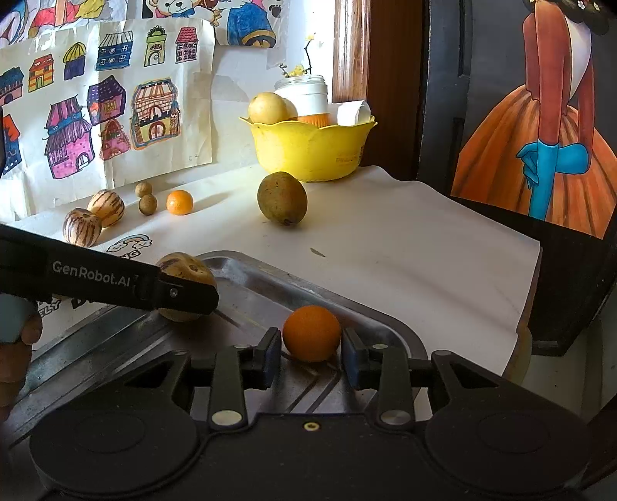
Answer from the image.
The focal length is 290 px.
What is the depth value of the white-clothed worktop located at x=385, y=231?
30.3 cm

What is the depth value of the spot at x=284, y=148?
36.8 cm

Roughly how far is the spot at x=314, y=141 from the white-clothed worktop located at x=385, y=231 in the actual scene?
15.4 cm

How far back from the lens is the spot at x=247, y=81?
41.5 cm

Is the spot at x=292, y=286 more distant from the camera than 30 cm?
no

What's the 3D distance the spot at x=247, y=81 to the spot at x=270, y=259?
35.9 cm

